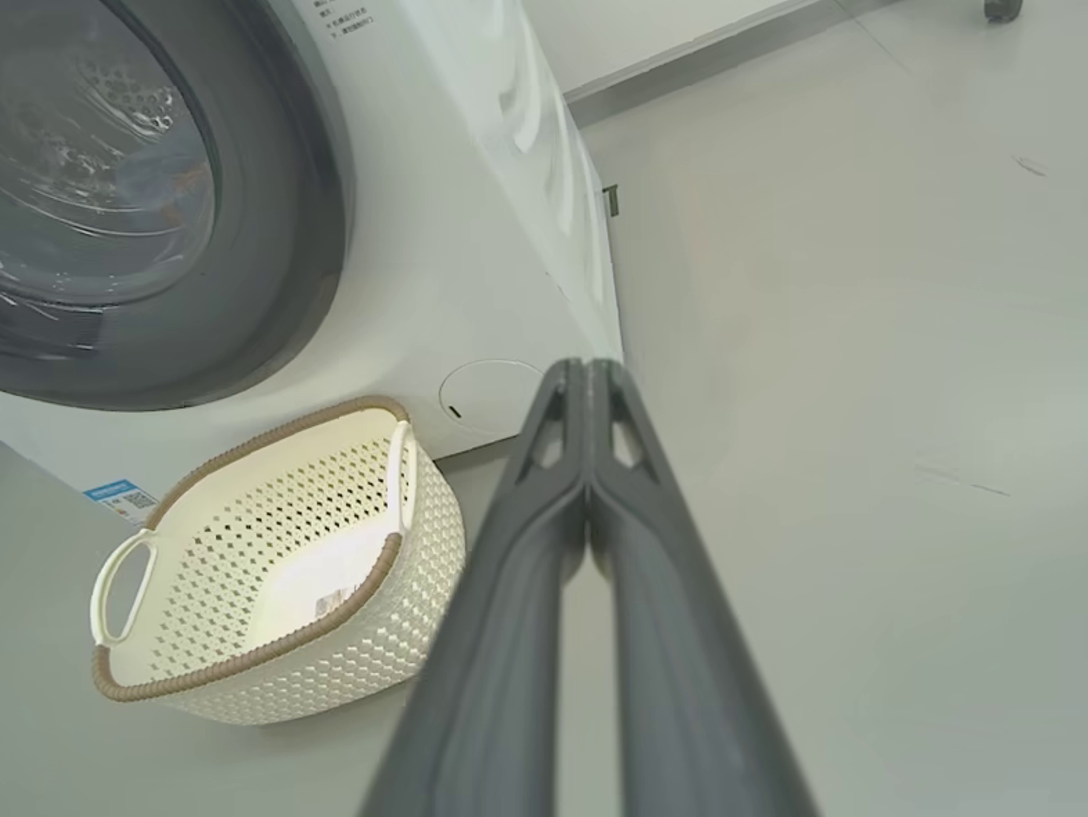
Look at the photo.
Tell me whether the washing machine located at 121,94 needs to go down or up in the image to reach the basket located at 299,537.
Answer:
Down
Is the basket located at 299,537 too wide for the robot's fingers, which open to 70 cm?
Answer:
No
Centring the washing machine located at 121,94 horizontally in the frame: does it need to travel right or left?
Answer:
Right
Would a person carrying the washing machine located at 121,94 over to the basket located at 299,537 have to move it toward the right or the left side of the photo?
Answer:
Right
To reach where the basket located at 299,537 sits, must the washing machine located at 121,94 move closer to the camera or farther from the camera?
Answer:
Farther
